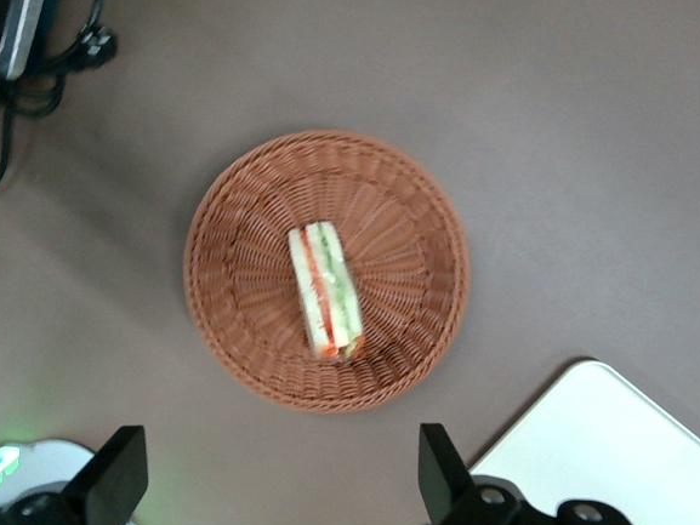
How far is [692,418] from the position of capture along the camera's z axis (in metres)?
0.55

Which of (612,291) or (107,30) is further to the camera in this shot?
(612,291)

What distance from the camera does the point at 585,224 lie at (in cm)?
51.6

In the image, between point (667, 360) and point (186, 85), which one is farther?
point (667, 360)

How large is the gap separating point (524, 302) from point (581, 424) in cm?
16.7

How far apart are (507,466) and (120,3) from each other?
67.8 centimetres

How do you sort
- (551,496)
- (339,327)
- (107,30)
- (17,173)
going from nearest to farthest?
(339,327), (107,30), (17,173), (551,496)

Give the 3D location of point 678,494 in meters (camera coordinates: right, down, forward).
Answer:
(0.395, 0.279, 0.564)

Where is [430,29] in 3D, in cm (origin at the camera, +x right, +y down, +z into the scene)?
(8.2, -23.8, 48.7)

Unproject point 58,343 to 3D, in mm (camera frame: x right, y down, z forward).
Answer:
(-354, 99, 559)

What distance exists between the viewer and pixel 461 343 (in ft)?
1.78

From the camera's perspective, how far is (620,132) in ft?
1.64

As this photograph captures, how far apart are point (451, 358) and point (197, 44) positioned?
1.458 feet

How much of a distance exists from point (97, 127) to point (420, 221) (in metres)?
0.37

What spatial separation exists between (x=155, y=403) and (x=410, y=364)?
318 mm

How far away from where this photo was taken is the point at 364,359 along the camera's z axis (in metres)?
0.54

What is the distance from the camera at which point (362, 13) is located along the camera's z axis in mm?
486

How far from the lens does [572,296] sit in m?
0.53

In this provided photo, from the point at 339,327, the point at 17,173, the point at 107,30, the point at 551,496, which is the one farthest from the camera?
the point at 551,496

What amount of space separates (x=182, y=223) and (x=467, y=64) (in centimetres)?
35.1

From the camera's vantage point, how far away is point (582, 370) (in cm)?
54.1

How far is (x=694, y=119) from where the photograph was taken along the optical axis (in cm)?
49.4

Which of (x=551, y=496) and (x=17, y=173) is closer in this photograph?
(x=17, y=173)
